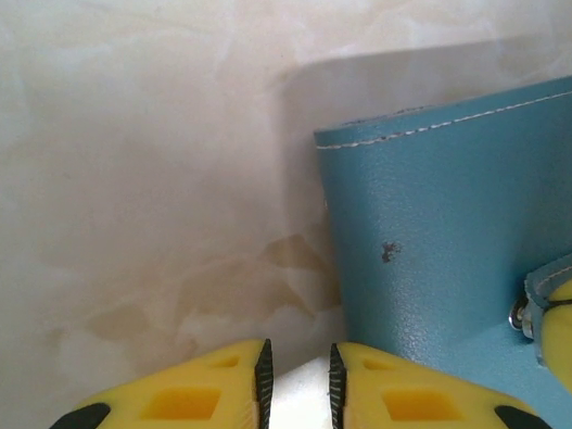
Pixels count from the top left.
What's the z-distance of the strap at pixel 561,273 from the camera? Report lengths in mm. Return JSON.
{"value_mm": 95}
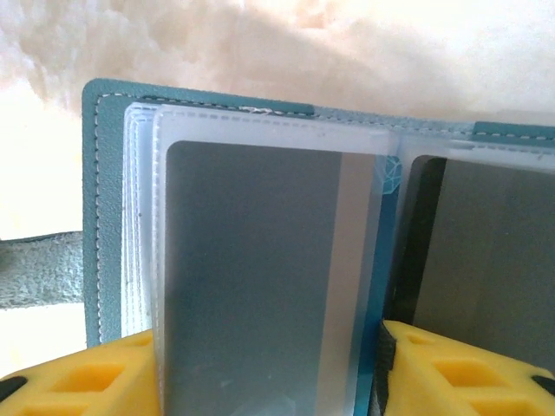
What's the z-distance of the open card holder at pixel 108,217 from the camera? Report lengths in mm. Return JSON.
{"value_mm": 89}
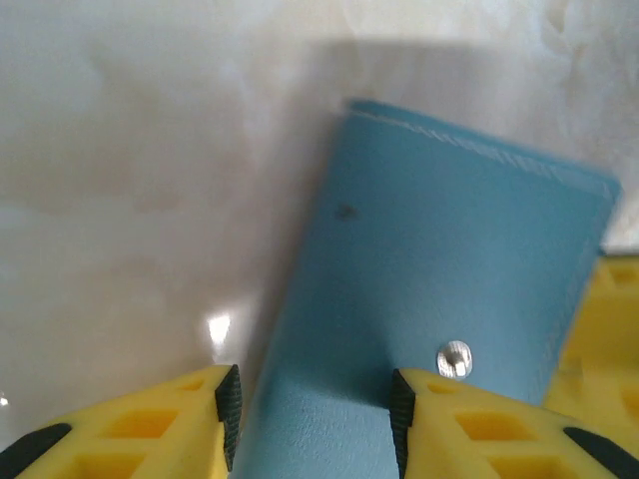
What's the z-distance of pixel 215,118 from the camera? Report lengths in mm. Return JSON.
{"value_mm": 82}
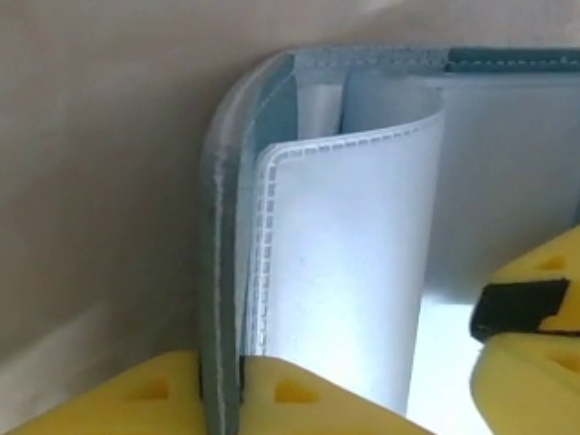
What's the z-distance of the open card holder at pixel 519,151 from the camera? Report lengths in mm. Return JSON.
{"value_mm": 153}
